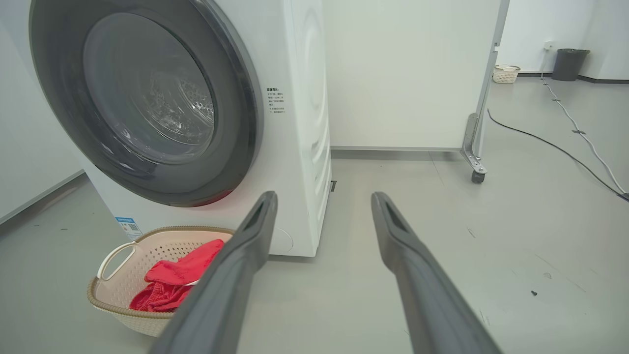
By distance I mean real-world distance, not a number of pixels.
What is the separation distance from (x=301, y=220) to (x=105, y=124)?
490 mm

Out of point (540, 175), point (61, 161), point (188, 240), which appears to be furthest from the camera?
point (61, 161)

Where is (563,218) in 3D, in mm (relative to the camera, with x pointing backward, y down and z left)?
(-641, 58, -716)

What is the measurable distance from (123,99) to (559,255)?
1075 mm

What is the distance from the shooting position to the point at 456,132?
95.6cm

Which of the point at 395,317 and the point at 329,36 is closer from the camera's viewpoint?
the point at 395,317

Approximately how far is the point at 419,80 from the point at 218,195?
83.7 cm

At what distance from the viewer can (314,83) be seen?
586mm

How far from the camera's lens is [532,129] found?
3.873ft

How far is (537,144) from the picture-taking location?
1.045 m

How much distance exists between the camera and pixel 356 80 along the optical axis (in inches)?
36.56

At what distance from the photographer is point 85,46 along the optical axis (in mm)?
423

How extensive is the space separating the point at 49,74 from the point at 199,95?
1.010 feet

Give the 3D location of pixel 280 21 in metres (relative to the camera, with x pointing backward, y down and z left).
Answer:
(-0.362, -0.272, 0.049)

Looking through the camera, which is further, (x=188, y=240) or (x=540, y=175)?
(x=540, y=175)

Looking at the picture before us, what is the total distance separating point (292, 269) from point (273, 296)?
0.088m

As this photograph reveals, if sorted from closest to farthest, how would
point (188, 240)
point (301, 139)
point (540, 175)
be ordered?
point (301, 139) → point (188, 240) → point (540, 175)

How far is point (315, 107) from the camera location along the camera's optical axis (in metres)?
0.618

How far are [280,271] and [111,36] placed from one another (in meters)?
0.608

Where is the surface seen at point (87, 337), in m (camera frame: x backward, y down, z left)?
(-0.532, 0.328, 0.526)

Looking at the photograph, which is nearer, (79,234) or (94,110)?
(94,110)

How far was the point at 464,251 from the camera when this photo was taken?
59.8 cm

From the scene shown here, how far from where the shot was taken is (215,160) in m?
0.477
